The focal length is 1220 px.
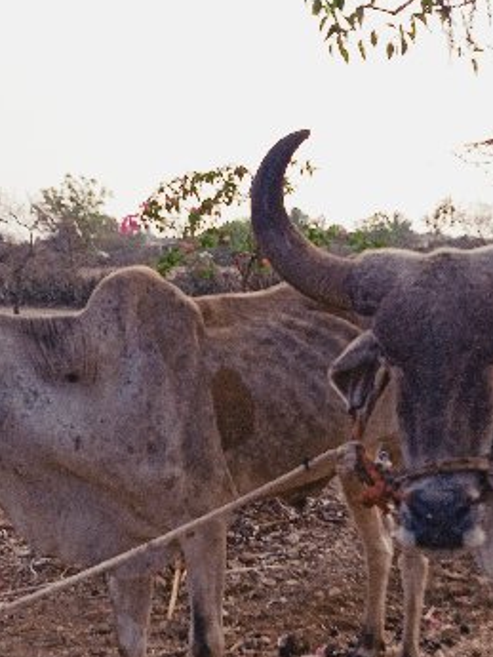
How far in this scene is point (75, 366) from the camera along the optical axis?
177 inches

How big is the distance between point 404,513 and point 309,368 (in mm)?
1989

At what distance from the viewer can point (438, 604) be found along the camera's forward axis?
5.98 m

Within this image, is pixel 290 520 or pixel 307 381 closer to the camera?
pixel 307 381

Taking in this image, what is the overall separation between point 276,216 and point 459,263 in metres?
0.59

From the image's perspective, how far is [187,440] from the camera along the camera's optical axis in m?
4.44

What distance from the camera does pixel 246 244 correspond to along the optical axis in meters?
9.33

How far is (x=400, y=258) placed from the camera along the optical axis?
3415mm

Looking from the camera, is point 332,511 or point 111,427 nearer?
point 111,427

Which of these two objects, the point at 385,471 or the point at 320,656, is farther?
the point at 320,656

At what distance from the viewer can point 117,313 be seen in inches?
182

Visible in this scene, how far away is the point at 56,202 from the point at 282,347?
16794 mm

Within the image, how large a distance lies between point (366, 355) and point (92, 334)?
61.2 inches

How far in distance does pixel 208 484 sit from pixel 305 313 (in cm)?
106

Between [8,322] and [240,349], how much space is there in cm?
90

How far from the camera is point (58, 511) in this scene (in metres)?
4.51

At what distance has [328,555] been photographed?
6.83m

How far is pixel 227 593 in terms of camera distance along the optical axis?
634 centimetres

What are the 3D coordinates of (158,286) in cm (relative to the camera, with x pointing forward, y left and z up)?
(477, 34, 16)

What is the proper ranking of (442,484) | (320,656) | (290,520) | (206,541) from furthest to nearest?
(290,520) > (320,656) > (206,541) > (442,484)

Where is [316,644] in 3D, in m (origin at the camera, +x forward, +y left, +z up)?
(5.56, -0.33, -1.46)

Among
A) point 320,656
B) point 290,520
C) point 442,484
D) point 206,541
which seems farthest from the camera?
point 290,520

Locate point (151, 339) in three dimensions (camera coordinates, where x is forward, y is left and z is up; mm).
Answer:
(4573, 354, -45)
